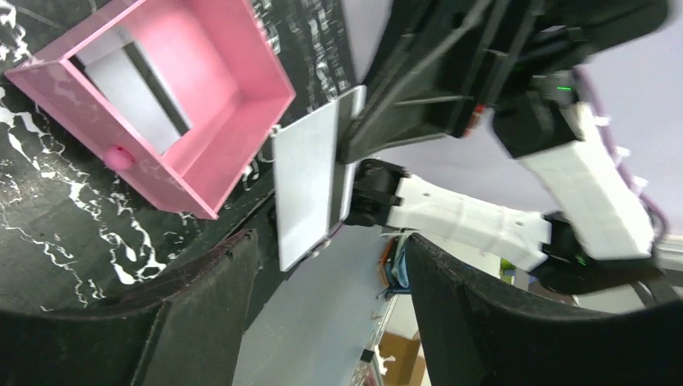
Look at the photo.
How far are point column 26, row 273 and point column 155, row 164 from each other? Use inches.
approximately 4.6 in
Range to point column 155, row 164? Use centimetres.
approximately 24.9 cm
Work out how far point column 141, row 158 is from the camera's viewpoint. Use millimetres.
approximately 249 mm
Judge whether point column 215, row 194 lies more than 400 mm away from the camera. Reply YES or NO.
NO
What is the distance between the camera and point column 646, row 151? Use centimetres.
approximately 56.4 cm
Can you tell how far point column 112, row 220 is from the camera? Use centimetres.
approximately 29.1 cm
